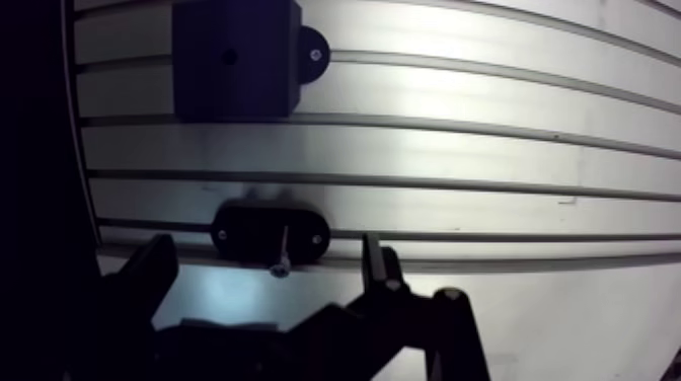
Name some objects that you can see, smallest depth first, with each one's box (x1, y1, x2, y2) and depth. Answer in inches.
1. metal screw: [269, 226, 291, 278]; 11.4 in
2. black oval bracket: [210, 200, 330, 277]; 12.8 in

